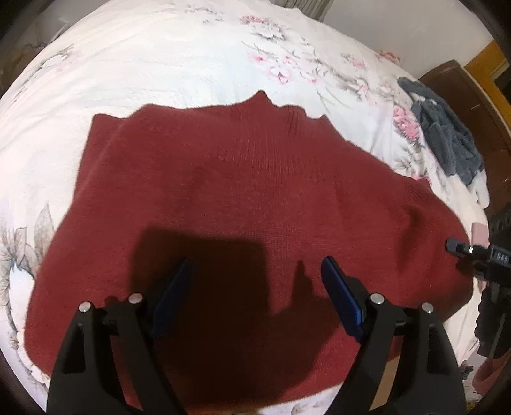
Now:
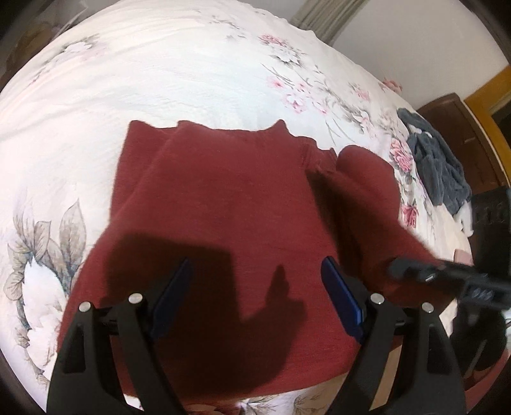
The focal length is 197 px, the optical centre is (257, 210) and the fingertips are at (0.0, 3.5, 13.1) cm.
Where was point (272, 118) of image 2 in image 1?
[253, 91]
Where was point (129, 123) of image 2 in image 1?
[92, 118]
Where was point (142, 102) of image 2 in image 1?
[110, 96]
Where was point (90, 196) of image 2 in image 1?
[57, 196]
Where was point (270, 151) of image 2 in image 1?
[248, 124]
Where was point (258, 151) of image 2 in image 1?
[234, 125]
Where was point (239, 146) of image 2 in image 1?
[209, 122]
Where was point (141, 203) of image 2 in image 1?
[92, 194]
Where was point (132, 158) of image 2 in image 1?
[93, 151]
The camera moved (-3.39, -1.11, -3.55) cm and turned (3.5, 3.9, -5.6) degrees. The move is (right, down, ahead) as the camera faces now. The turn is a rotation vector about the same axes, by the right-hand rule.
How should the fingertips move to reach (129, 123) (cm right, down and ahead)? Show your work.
Match in image 1: (92, 118)
Lens distortion: too large to triangulate
Depth by eye ≈ 16.2 cm
Right of the camera ≈ -13.6 cm
Down from the camera ≈ -9.2 cm
Offset = (right, down, depth) - fingertips = (-13.6, -9.2, 16.2) - (0.0, 3.5, 13.1) = (-13.6, -12.7, 3.1) cm
Between the fingers? no
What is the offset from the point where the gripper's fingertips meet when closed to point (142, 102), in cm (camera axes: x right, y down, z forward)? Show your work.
Match in image 1: (110, 96)
Lens distortion: too large to triangulate
Depth by eye ≈ 20.4 cm
Right of the camera ≈ -15.6 cm
Down from the camera ≈ -14.7 cm
Offset = (right, down, depth) - fingertips = (-15.6, -14.7, 20.4) - (0.0, 3.5, 13.1) = (-15.6, -18.2, 7.3) cm
Between the fingers? no
